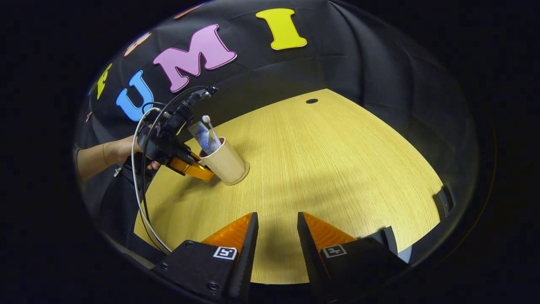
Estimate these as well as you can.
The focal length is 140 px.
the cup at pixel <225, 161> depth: 28.9 centimetres
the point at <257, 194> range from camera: 26.8 centimetres
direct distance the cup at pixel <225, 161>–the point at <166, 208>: 34.0 centimetres
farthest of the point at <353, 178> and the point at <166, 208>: the point at <166, 208>
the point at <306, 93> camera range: 59.0 centimetres
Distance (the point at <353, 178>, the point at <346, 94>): 57.3 centimetres
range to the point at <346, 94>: 54.1 centimetres
